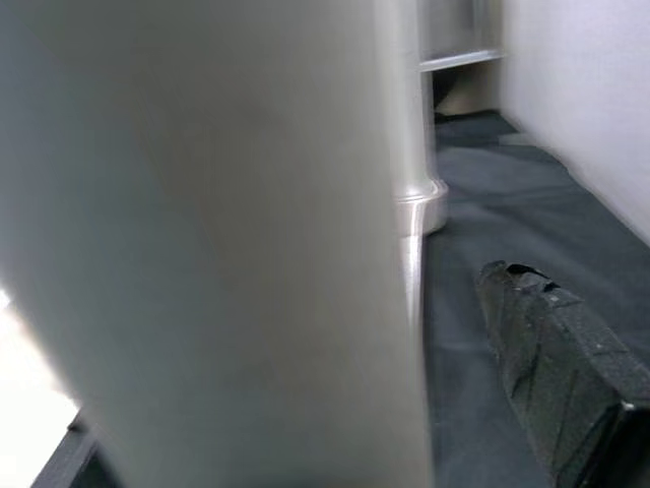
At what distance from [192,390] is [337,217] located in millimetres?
36

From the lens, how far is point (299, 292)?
0.198ft

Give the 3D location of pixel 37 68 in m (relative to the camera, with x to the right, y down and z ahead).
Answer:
(-0.033, -0.020, 0.048)

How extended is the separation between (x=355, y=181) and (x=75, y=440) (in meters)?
0.064

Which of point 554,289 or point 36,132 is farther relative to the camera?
point 554,289

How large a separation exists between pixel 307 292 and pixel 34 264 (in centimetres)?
4.0

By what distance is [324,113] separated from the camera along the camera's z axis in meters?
0.054

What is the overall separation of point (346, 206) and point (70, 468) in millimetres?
61

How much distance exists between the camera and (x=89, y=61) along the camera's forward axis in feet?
0.156

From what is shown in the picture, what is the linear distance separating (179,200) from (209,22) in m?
0.022

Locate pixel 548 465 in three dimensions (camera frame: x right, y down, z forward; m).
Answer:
(0.039, 0.039, 0.070)

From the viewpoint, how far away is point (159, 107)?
0.164 feet

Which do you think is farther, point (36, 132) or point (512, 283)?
point (512, 283)

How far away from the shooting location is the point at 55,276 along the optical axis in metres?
0.060

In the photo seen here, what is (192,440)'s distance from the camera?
0.067m

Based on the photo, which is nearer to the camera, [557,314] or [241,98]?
[241,98]

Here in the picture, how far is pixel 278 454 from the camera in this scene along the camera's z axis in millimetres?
68

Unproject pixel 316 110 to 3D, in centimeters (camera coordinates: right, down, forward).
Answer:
(-0.1, -1.7, 5.4)

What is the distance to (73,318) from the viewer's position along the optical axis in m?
0.062

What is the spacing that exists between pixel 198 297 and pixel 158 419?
2.5 cm

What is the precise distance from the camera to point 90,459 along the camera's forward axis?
0.219ft
